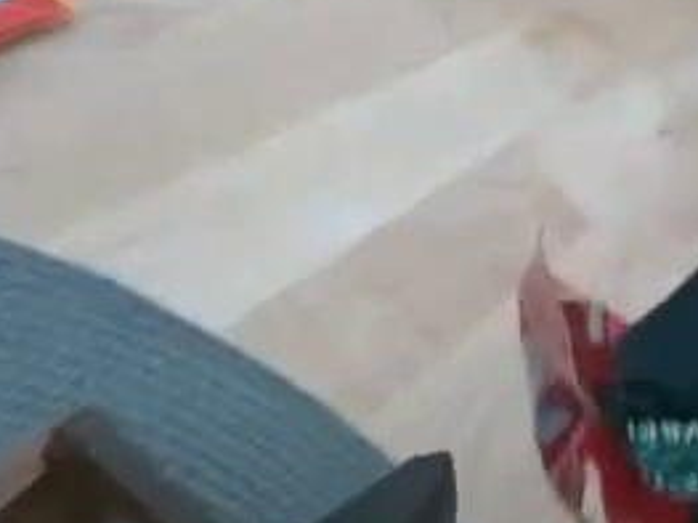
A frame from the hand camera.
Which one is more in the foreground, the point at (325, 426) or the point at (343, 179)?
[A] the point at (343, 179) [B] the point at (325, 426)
B
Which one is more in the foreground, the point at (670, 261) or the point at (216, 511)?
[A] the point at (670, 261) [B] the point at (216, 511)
B
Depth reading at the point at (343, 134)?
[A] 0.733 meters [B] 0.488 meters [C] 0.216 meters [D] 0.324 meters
D
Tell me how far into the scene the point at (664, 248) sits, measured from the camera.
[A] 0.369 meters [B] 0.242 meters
A
